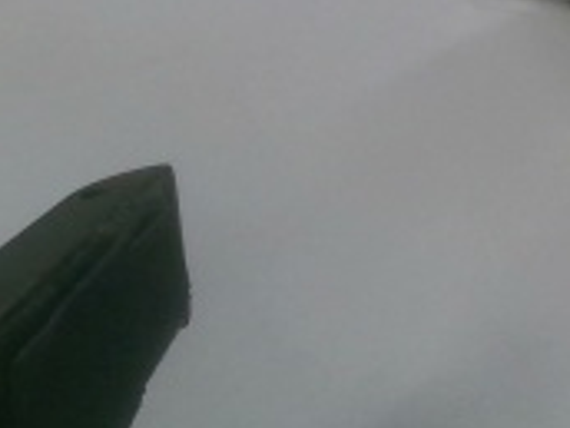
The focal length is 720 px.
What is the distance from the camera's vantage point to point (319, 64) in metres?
0.23

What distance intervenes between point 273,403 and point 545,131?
111 mm

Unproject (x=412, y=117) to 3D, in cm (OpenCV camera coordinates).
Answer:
(3.8, -2.8, 20.9)

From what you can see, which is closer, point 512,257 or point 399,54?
point 512,257

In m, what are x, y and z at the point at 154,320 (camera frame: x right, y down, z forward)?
(-0.015, 0.012, 0.090)

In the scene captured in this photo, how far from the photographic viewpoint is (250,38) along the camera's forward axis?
23.9cm

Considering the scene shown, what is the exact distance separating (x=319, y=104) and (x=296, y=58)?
0.02 m

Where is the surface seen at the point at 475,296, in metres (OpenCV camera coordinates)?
(0.045, 0.020, 0.168)

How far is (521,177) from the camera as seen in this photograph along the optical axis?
0.19 m

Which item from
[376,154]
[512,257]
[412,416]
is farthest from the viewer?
[376,154]

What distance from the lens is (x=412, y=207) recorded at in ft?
0.61

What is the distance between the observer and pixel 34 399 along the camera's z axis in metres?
0.07

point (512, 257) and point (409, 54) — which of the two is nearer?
point (512, 257)

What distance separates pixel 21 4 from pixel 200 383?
0.516 feet

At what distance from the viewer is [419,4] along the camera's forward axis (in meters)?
0.25

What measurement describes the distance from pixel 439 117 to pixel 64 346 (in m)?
0.16

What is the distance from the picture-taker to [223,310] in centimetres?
17.1

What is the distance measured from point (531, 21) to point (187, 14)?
0.12 m

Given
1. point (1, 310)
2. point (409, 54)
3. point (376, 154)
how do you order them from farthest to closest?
point (409, 54) → point (376, 154) → point (1, 310)

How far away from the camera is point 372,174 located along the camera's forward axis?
0.641ft

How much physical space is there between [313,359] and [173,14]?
139 millimetres

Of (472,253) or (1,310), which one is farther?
(472,253)

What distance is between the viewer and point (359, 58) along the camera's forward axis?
0.23m
